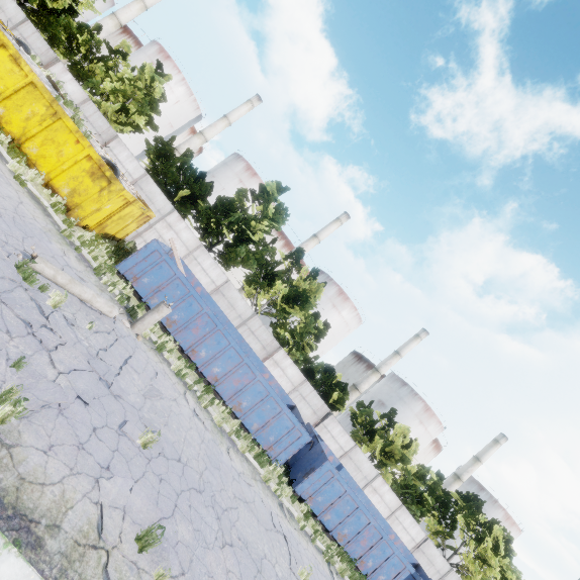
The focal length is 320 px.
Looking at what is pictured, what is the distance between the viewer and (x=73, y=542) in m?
4.39

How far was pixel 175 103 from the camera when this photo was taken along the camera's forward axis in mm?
51657

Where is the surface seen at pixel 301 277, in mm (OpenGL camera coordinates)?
(982, 1138, -28997)

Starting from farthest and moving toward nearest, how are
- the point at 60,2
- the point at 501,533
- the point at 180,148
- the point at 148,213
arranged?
the point at 180,148 → the point at 501,533 → the point at 60,2 → the point at 148,213

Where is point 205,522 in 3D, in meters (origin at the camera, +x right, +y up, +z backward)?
(-1.97, -5.40, -7.48)

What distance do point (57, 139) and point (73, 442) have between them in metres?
13.4

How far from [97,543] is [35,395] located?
255 centimetres

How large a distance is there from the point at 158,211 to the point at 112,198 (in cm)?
745

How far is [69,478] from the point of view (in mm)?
5014

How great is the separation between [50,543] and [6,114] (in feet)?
53.6

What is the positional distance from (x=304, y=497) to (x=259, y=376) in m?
6.18

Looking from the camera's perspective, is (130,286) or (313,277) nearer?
(130,286)

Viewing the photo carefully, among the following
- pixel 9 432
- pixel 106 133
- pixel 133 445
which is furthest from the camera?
pixel 106 133

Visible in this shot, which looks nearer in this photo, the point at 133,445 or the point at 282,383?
the point at 133,445

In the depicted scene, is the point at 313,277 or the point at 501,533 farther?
the point at 501,533

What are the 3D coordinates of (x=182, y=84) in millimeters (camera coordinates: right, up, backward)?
(-17165, 32622, -50777)

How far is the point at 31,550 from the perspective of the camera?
12.7 feet

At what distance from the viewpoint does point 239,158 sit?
52185mm

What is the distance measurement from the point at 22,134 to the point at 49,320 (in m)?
11.0

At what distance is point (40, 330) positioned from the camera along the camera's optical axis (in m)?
6.77

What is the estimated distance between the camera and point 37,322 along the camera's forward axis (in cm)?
677

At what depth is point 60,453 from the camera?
5179mm

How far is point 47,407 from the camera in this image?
5.59 metres
